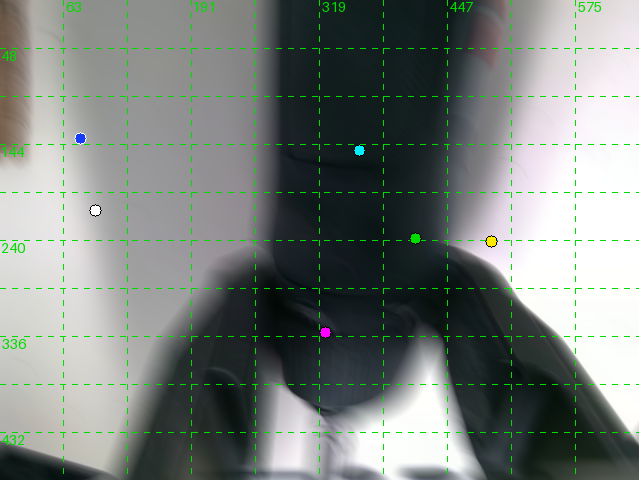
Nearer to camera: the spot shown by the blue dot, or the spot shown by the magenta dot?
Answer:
spot shown by the magenta dot
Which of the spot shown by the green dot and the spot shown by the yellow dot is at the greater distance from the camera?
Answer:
spot shown by the yellow dot
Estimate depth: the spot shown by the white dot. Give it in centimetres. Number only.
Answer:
11.7
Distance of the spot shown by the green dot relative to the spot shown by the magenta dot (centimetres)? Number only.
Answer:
2.6
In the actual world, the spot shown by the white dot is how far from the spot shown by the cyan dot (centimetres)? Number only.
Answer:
9.1
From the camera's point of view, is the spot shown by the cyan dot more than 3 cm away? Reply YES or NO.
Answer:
YES
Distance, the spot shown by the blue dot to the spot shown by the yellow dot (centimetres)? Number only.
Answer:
11.5
